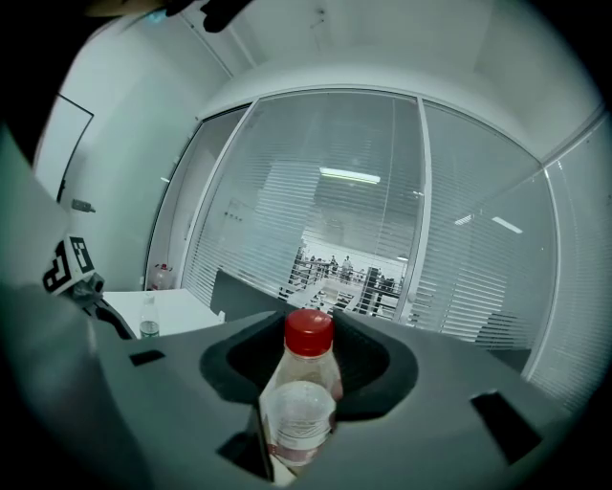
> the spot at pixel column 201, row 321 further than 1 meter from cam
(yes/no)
no
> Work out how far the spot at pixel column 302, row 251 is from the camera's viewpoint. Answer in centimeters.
65.1 centimeters
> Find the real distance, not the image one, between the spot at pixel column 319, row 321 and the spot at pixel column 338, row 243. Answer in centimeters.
52.6 centimeters
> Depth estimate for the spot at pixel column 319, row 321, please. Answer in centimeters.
9.8 centimeters
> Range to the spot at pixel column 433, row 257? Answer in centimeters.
46.2 centimeters
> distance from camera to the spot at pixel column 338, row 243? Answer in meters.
0.608 meters
